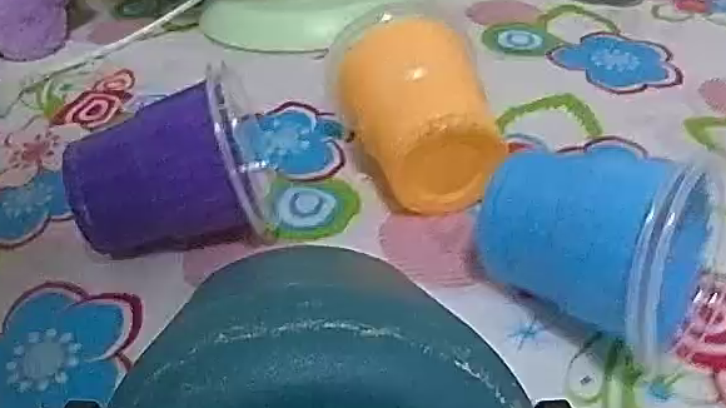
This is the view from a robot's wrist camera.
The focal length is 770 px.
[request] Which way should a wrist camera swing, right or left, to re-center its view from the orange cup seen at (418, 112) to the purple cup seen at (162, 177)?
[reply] Left
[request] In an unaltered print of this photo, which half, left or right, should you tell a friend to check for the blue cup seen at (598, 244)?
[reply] Right
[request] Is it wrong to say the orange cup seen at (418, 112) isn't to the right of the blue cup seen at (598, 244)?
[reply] No
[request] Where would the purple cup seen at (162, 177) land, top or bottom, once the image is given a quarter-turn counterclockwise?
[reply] Bottom
